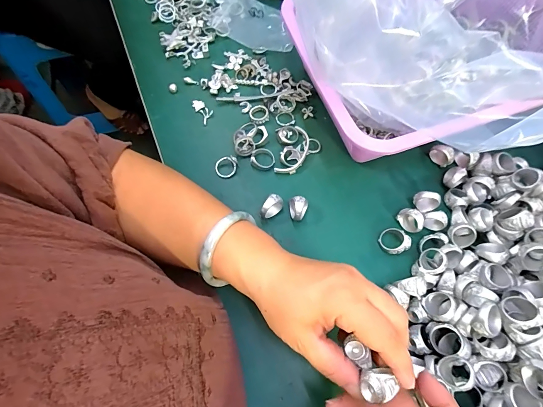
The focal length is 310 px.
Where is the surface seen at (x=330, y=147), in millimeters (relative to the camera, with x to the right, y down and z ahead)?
(69, -65, 364)

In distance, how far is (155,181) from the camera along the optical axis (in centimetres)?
28.0

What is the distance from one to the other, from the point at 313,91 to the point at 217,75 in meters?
0.12

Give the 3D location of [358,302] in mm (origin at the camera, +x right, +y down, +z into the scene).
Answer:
(55, 63, 196)

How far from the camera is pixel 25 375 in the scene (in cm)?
13.8

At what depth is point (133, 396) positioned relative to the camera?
16.5cm

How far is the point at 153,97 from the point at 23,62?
740mm

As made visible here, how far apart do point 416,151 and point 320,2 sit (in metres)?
0.20

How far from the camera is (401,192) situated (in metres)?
0.35

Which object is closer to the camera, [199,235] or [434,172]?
[199,235]

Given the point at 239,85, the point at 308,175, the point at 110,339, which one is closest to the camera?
the point at 110,339

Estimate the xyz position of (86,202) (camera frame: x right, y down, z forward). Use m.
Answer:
(-0.138, -0.001, 0.232)

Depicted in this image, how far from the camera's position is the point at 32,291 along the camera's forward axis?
0.502 ft

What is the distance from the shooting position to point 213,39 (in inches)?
16.45

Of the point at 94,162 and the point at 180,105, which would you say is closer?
the point at 94,162

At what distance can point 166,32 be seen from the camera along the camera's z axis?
418 millimetres

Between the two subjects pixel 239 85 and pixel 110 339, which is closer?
pixel 110 339

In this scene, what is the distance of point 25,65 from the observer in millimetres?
849

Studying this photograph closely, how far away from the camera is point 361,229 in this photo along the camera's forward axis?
1.090 ft

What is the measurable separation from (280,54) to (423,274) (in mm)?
313

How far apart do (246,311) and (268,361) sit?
49mm

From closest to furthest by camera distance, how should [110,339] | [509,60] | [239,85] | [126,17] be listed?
[110,339] → [509,60] → [239,85] → [126,17]

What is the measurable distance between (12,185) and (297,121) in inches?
11.07
